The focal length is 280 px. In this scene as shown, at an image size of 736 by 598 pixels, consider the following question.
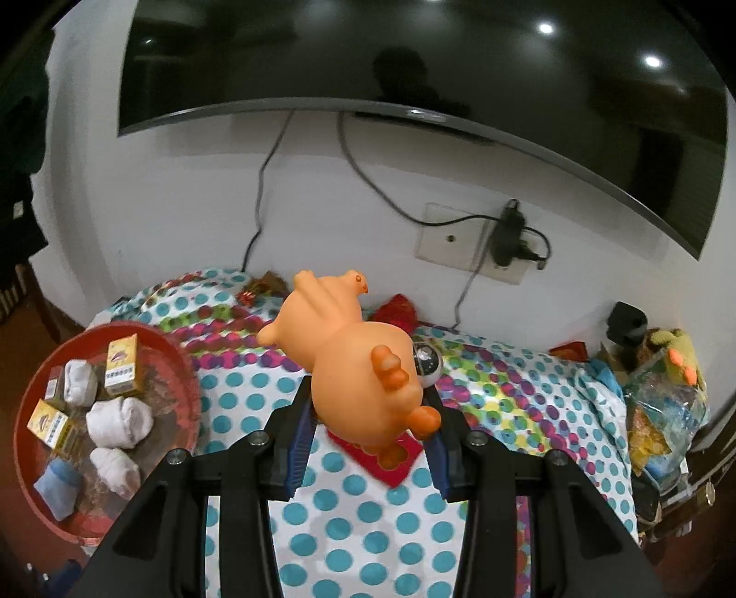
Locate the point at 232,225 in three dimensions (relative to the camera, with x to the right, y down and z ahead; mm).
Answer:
(-236, -153, 440)

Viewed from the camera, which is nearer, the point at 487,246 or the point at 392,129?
the point at 392,129

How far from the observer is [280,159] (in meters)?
0.360

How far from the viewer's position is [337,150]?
340mm

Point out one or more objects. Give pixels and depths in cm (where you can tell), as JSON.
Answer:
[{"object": "dark curved television", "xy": [414, 64]}, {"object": "wall socket plate", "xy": [460, 239], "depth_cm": 37.8}, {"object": "black adapter", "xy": [508, 229], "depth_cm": 31.3}]

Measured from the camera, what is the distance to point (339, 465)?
0.877ft

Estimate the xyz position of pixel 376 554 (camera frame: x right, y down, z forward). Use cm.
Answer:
(0.9, 22.5, 19.3)

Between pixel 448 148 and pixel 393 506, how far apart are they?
0.422m

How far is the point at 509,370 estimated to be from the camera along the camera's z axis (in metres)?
0.413

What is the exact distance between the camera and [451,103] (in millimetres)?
203

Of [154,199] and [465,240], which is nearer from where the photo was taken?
[465,240]

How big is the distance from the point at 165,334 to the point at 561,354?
0.664 metres

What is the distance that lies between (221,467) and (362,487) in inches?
9.06

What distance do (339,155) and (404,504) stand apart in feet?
1.413

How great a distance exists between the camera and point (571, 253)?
348 millimetres

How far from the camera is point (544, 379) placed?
40.5 centimetres

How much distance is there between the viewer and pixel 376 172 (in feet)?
1.150
